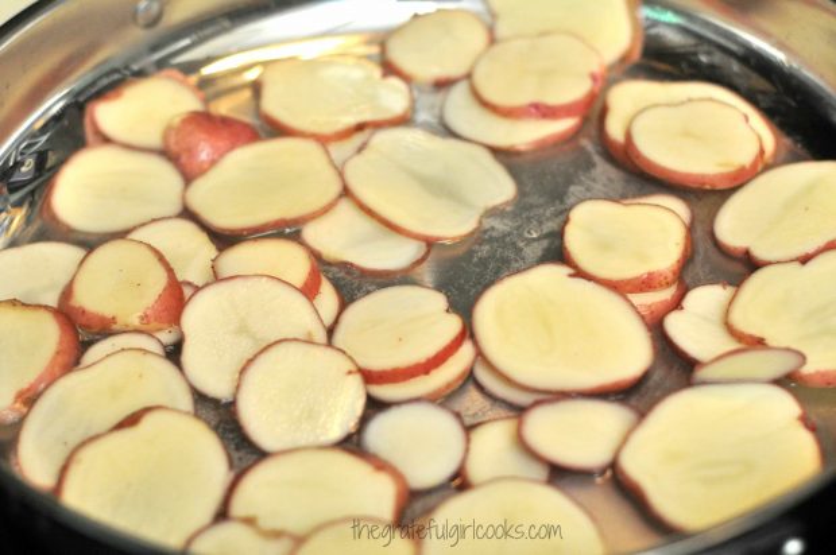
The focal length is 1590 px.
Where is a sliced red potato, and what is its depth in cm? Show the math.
Pixel: (719, 454)
Endpoints: (619, 476), (808, 430)
Apparent span = √((808 − 619)² + (476 − 430)²) = 195 px
Actual span ≈ 5.6 cm
Depth = focal length × actual span ÷ apparent span = 1590 × 5.6 ÷ 195 = 45.7 cm
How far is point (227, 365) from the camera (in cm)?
49.3
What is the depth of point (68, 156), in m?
0.577
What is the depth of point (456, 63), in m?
0.603
